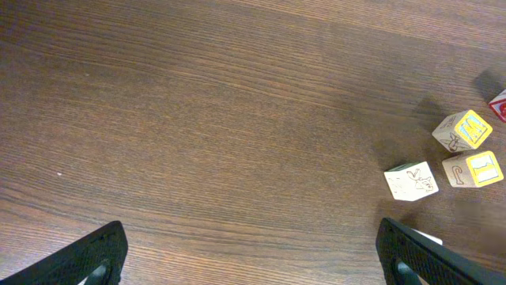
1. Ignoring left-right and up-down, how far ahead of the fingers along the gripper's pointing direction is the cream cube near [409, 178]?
about 5.3 inches
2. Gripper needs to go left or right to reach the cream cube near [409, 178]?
right
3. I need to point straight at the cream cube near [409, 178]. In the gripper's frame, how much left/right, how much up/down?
5.9 inches right; 2.6 inches down
